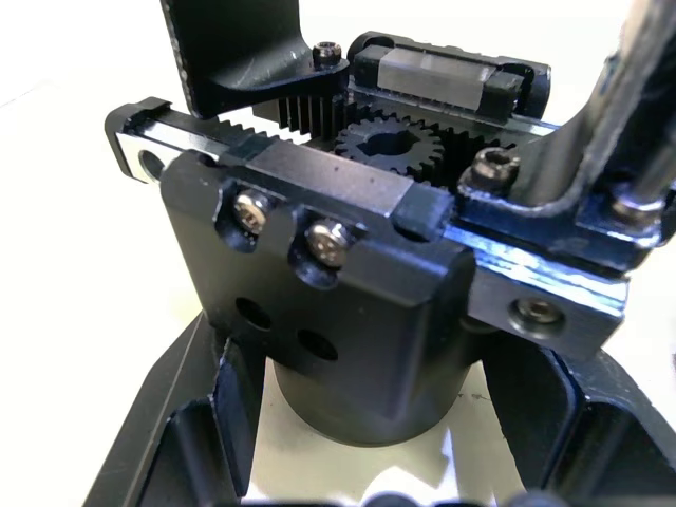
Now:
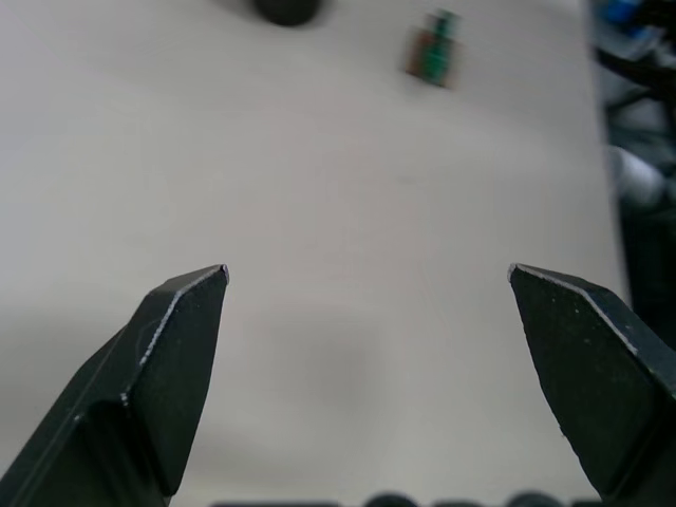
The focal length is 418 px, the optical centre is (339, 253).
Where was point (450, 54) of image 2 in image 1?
out of view
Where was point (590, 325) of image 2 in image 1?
on the gripper
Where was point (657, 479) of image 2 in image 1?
on the gripper
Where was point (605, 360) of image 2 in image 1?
on the gripper
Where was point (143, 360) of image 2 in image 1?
on the gripper
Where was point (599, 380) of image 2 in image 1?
on the gripper
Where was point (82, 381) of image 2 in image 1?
on the gripper
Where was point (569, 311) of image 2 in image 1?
on the gripper
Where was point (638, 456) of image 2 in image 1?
on the gripper
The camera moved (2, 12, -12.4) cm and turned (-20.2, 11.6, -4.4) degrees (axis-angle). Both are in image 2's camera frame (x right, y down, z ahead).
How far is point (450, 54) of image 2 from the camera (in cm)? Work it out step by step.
Match in image 1: out of view, so can't triangulate
Depth by eye ≈ 23.1 cm
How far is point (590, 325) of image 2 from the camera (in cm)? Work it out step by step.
Match in image 1: it moves with the camera, so can't triangulate
Depth by eye ≈ 7.0 cm
